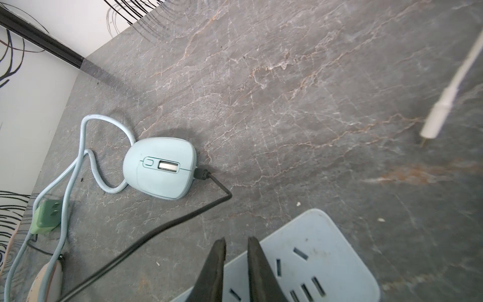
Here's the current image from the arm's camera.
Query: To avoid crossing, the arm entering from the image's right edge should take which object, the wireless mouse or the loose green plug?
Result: the wireless mouse
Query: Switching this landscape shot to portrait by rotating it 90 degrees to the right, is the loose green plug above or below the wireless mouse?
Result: above
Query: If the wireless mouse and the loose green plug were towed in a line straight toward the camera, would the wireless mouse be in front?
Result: yes
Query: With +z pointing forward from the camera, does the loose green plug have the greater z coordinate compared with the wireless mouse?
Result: yes
